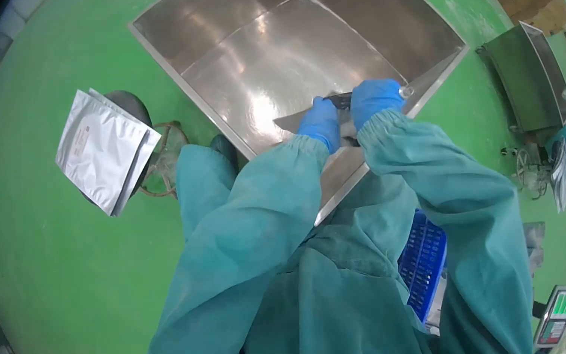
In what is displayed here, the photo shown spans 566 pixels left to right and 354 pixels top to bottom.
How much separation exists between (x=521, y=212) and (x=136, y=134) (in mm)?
1933

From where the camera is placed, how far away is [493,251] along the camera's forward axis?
0.14m

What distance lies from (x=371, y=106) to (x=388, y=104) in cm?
2.3

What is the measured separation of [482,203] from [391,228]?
0.27m

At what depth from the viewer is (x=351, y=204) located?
1.696 ft

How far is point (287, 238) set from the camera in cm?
32.2

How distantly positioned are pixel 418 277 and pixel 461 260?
45.8 centimetres

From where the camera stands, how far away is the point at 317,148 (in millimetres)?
316

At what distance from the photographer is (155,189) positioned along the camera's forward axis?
2.869ft

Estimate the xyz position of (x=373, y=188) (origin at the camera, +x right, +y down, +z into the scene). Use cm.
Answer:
(20.4, 2.5, 49.3)

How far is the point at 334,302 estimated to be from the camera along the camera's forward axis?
1.029ft

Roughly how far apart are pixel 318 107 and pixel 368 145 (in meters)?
0.15

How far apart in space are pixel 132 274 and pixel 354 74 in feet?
4.38

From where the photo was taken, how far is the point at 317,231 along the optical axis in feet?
1.73

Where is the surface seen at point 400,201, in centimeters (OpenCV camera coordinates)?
(25.7, 5.2, 46.0)

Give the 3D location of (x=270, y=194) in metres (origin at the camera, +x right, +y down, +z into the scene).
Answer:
(-0.016, 0.022, 0.287)

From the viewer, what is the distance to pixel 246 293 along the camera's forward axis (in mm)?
270

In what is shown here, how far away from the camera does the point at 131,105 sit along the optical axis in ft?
1.54
